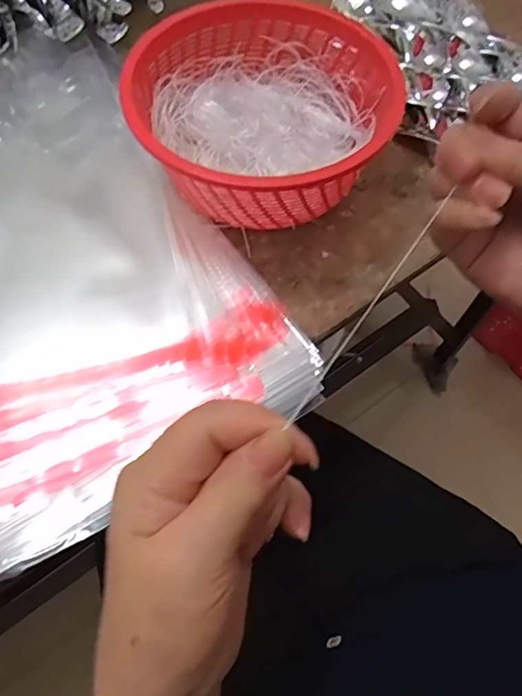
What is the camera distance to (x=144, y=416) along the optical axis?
0.30 metres

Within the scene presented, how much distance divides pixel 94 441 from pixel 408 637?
25.9 cm

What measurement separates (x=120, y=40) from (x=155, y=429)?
14.86 inches

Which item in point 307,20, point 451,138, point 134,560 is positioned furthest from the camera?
point 307,20

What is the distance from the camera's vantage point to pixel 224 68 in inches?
15.92

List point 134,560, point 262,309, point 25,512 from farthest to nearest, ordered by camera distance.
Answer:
point 262,309
point 25,512
point 134,560

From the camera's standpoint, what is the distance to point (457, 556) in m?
0.38

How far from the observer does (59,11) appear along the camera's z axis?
456 millimetres

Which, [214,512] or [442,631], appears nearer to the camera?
[214,512]

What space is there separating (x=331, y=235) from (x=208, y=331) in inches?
4.93

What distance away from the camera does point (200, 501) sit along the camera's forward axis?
184 millimetres

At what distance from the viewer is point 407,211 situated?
38.8 centimetres

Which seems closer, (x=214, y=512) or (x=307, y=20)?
(x=214, y=512)

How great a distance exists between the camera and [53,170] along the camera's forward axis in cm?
39.1

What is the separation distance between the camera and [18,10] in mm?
436

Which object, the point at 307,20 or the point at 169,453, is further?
the point at 307,20

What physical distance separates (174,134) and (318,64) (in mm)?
127

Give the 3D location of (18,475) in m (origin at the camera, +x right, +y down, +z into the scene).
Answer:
(-0.135, 0.071, 0.290)

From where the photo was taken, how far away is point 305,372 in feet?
1.08

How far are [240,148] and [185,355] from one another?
0.16m

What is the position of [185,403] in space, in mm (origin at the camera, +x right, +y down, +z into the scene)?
(-45, 33, 306)

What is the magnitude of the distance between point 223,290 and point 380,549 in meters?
0.23

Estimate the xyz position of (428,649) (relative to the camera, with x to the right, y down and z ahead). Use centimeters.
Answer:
(11.8, 21.1, 35.3)
